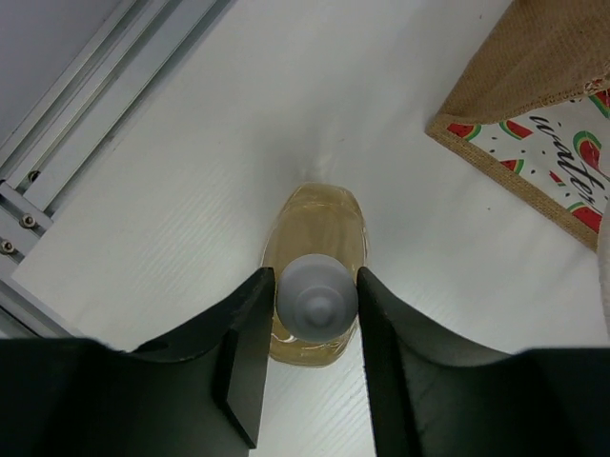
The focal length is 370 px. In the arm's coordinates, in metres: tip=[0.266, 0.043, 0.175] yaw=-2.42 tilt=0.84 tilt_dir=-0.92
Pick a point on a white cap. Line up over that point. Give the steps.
White cap: pixel (316, 304)
Spot straight below the gripper: (312, 276)
Offset right in the image ≈ 0.000 m
Offset up in the image ≈ -0.005 m
Image right, in the arm's axes = (cos(yaw), sin(yaw)) = (cos(-2.42), sin(-2.42)) = (-0.751, -0.661)
Image up, in the arm's axes = (-sin(yaw), cos(yaw)) = (0.661, -0.751)
Move = offset right · image right + offset up · image up = 0.000 · (-0.751, -0.661) + (-0.005) · (0.661, -0.751) = (-0.003, 0.004) m
New position = tip + move = (0.266, 0.043) + (-0.003, 0.004) = (0.263, 0.047) m
Distance to move = √((-0.003)² + 0.004²) = 0.005 m
Lined up to begin with (within 0.02 m)? 0.005 < 0.02, so yes
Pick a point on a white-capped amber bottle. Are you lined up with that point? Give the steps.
White-capped amber bottle: pixel (320, 221)
Spot straight below the gripper: (312, 276)
Offset right in the image ≈ 0.005 m
Offset up in the image ≈ 0.022 m
Image right, in the arm's axes = (cos(yaw), sin(yaw)) = (cos(-2.42), sin(-2.42)) = (-0.751, -0.661)
Image up, in the arm's axes = (-sin(yaw), cos(yaw)) = (0.661, -0.751)
Move = offset right · image right + offset up · image up = 0.005 · (-0.751, -0.661) + 0.022 · (0.661, -0.751) = (0.011, -0.020) m
New position = tip + move = (0.266, 0.043) + (0.011, -0.020) = (0.277, 0.023) m
Distance to move = √(0.011² + (-0.020)²) = 0.023 m
Lined up (within 0.02 m)? 0.023 ≥ 0.02, so no
